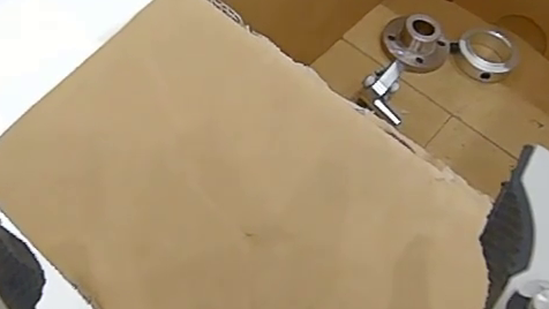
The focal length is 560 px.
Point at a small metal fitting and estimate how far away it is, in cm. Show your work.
Location: (416, 43)
Edge pixels: (402, 16), (429, 70)
Size in pixels = √((429 - 402)² + (70 - 16)²) = 60 px
True size ≈ 5.1 cm
Distance = focal length × true size / size in pixels = 560 × 5.1 / 60 = 47.6 cm
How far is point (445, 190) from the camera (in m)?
0.20
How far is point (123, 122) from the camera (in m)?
0.22
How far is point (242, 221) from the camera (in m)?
0.20
